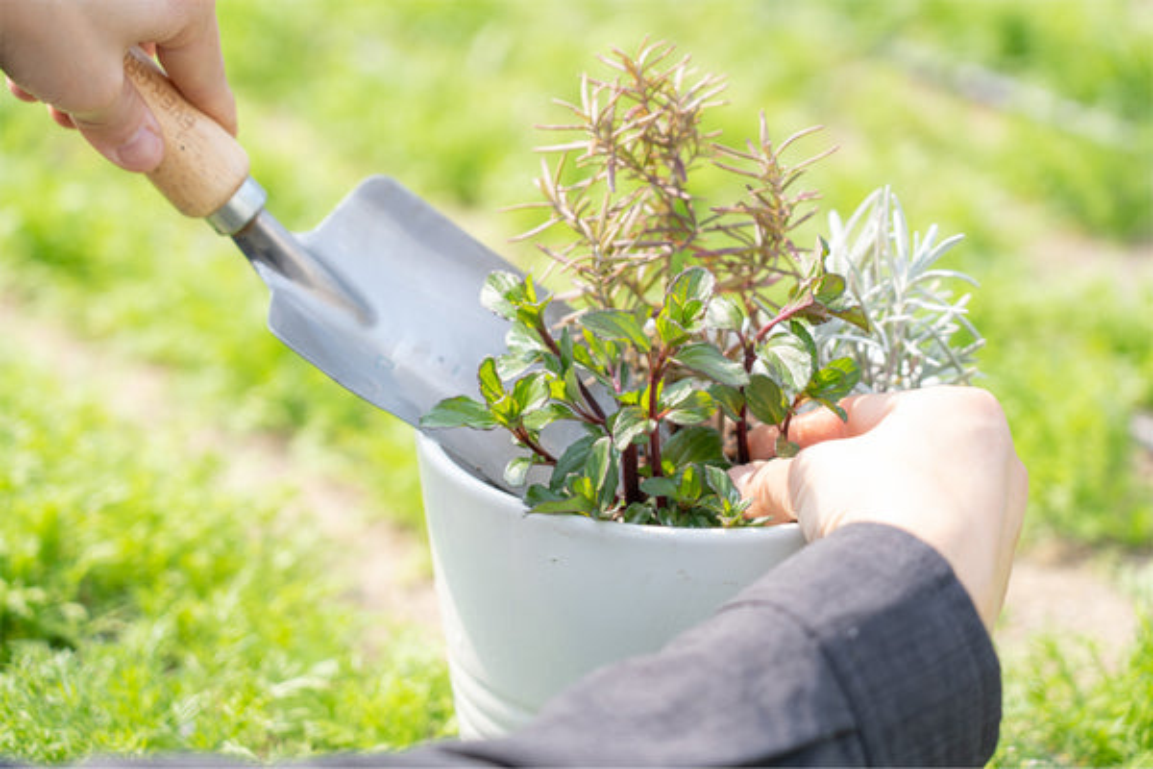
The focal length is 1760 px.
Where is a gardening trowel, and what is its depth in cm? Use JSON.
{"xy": [348, 275], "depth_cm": 83.4}
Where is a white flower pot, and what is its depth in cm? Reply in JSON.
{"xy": [564, 589], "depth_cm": 68.5}
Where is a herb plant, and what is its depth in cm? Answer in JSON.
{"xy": [662, 310], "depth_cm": 68.2}
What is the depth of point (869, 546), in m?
0.61
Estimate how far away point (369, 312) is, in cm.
81.9
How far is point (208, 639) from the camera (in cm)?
97.2
